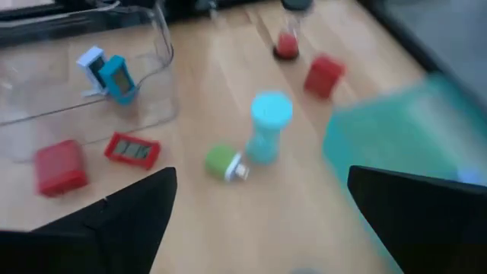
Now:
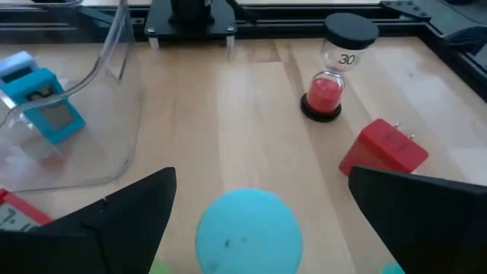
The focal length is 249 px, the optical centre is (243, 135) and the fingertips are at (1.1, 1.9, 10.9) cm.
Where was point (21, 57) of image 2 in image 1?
[95, 51]
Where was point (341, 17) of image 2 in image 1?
out of view
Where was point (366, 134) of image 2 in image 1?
[315, 64]
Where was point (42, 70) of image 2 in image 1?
[113, 57]
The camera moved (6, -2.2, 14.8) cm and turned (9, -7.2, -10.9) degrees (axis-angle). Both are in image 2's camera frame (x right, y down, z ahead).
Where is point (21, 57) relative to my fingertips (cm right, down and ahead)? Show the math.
In image 1: (95, 51)
Lens distortion: small
With the camera's turn undone = (95, 51) rotated by (-9, 7.2, 10.9) degrees = (153, 75)
Parallax in x = 153 − 21 = 132 px
Pixels from centre = 153 − 243 = -90 px
Depth = (focal length × move right − pixels from centre × move ahead) ÷ parallax = (249 × 6 − (-90) × 14.8) ÷ 132 = (1494 − (-1332)) ÷ 132 = 2826 ÷ 132 = 21.4 cm
Right of the camera ≈ -19.3 cm
Down from the camera ≈ -6.8 cm
From the fingertips = (right, down, depth) − fingertips = (-19.3, -6.8, 21.4) − (1.1, 1.9, 10.9) = (-20.4, -8.7, 10.5) cm
Between the fingers? no
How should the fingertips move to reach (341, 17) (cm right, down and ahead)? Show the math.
In image 1: out of view, so can't triangulate
Estimated depth ≈ 22.1 cm
Right of the camera ≈ 8.8 cm
Down from the camera ≈ -10.7 cm
From the fingertips = (right, down, depth) − fingertips = (8.8, -10.7, 22.1) − (1.1, 1.9, 10.9) = (7.7, -12.6, 11.2) cm
Between the fingers? no
